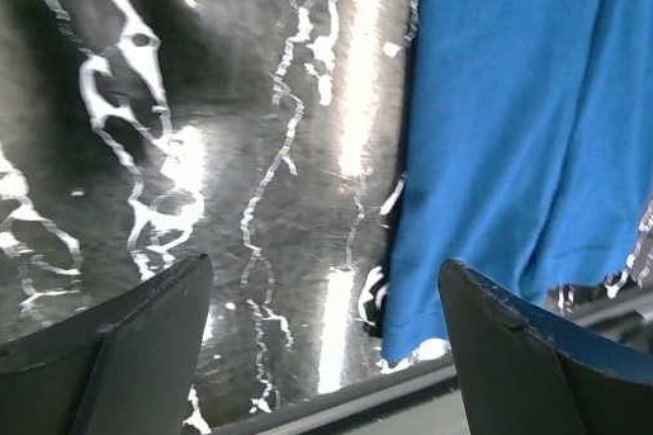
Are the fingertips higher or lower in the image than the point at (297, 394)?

higher

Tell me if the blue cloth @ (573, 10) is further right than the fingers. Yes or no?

yes

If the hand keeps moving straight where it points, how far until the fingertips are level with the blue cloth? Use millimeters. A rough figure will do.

136 millimeters

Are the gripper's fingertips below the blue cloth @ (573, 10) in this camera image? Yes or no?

yes

